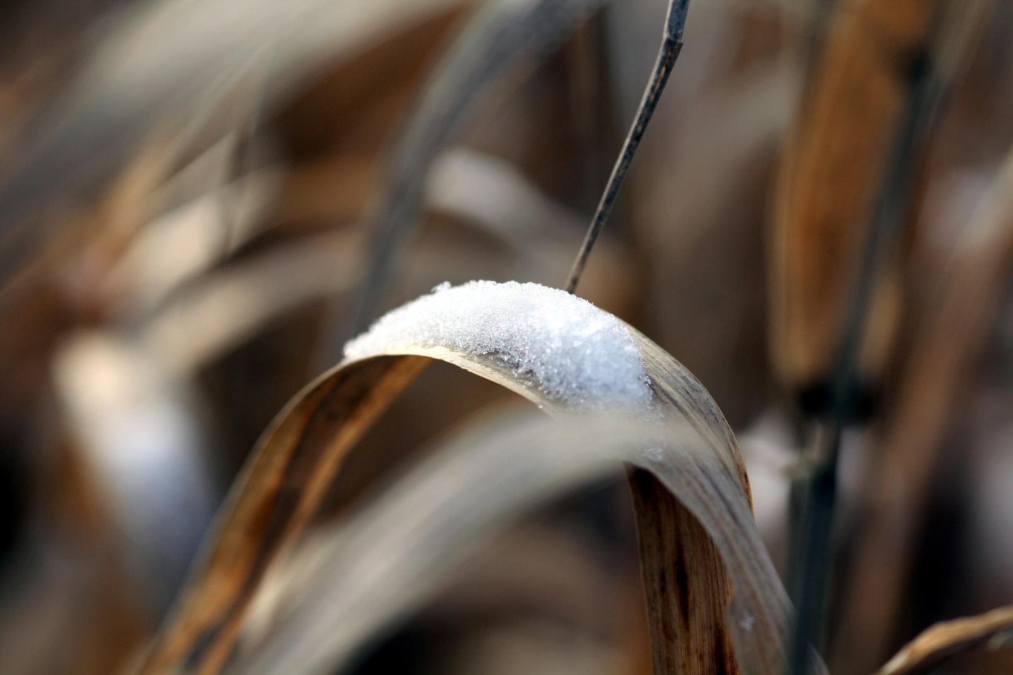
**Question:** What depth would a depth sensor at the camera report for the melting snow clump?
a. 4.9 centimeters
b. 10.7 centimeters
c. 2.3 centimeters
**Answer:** b

